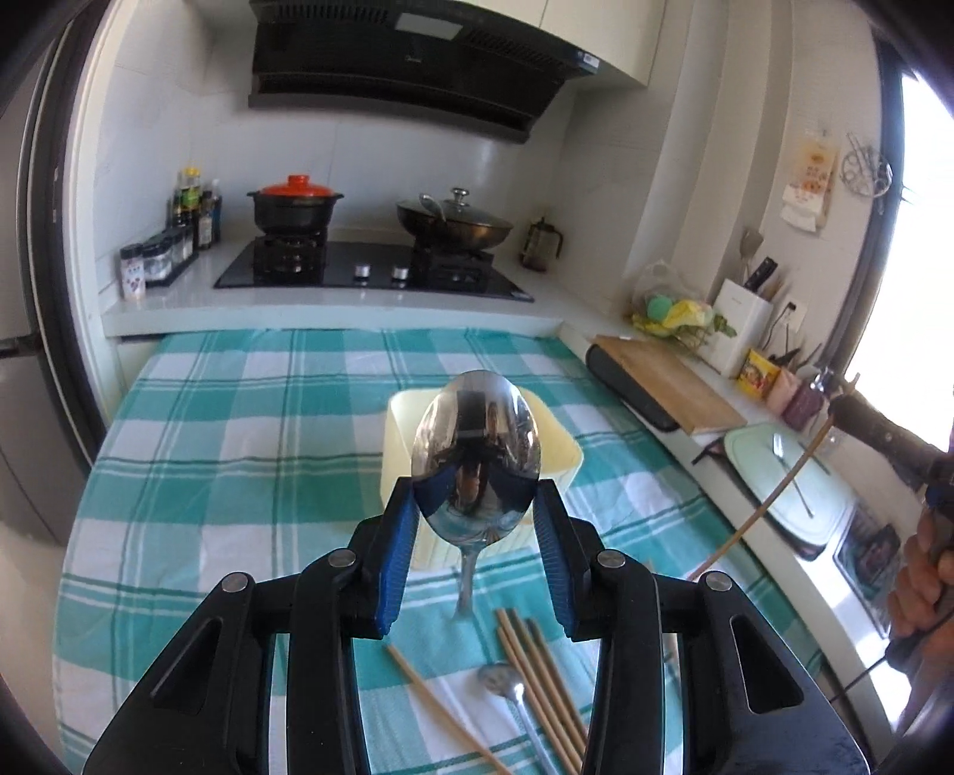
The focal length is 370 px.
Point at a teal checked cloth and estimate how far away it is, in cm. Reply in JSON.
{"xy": [239, 430], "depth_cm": 40.6}
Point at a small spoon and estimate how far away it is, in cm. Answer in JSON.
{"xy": [504, 683], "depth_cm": 24.2}
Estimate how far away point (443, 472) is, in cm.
10.6
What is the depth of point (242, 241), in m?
0.891
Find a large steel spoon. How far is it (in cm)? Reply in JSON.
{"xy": [476, 453], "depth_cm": 10.5}
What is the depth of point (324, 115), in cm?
81.3
